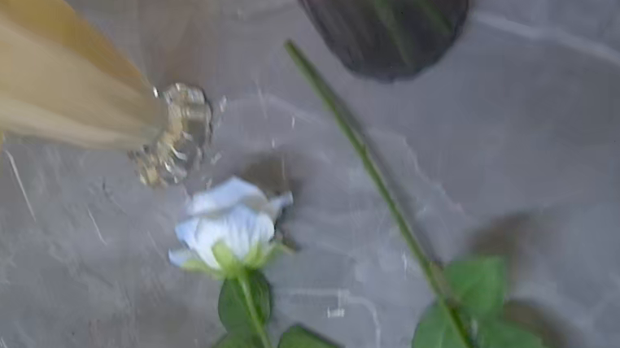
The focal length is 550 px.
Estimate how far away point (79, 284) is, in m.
0.510
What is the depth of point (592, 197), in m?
0.295
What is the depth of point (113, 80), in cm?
40.3
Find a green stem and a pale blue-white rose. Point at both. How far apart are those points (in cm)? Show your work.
Green stem: pixel (244, 285), depth ≈ 38.8 cm
Pale blue-white rose: pixel (228, 238), depth ≈ 36.3 cm
Gap in the image plane ≈ 3.4 cm
Depth gap = 38.8 - 36.3 = 2.5 cm
Total distance = sqrt(gap in the image plane^2 + depth gap^2) = sqrt(3.4^2 + 2.5^2) = 4.2 cm
